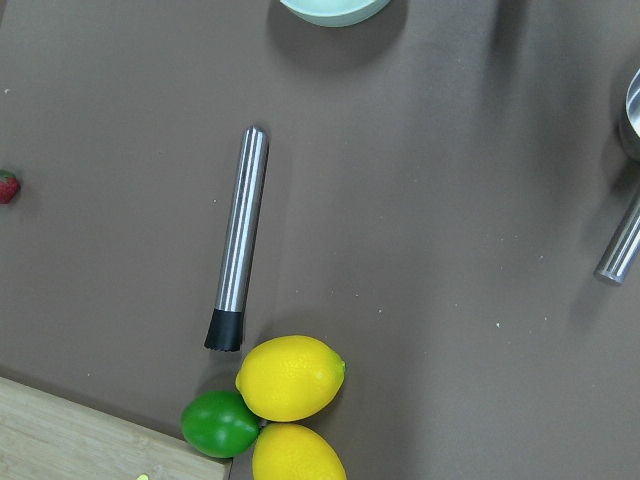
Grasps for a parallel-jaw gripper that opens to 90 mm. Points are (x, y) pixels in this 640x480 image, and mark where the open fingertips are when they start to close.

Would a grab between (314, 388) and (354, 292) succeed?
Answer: No

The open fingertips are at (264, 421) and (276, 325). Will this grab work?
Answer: Yes

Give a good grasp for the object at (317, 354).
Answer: [[263, 330], [323, 421]]

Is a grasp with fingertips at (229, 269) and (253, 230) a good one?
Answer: No

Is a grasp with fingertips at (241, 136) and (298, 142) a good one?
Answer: No

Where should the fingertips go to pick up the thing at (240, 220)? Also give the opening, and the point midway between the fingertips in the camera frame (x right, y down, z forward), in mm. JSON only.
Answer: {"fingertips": [[220, 234], [266, 240]], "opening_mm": 46, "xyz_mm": [-73, -1, 435]}

